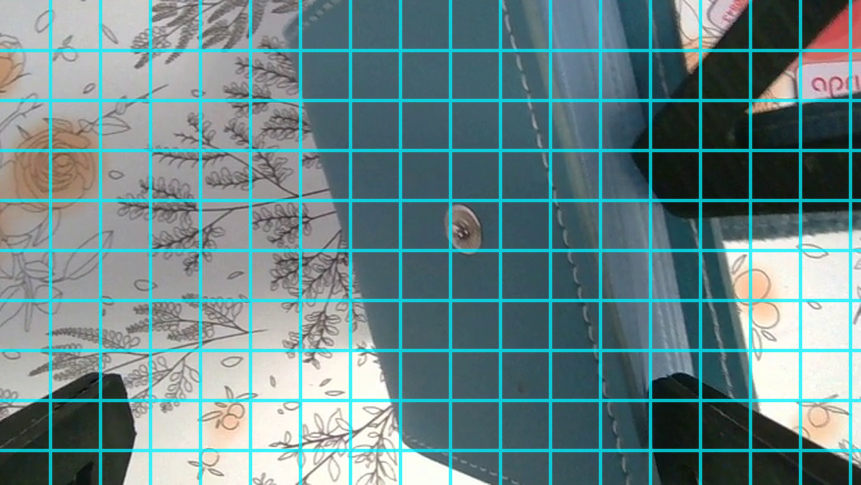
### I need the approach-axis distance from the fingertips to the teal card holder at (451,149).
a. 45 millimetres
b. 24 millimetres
b.

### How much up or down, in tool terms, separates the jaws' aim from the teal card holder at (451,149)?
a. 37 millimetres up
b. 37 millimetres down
a.

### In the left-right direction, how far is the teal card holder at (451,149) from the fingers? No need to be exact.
11 millimetres right

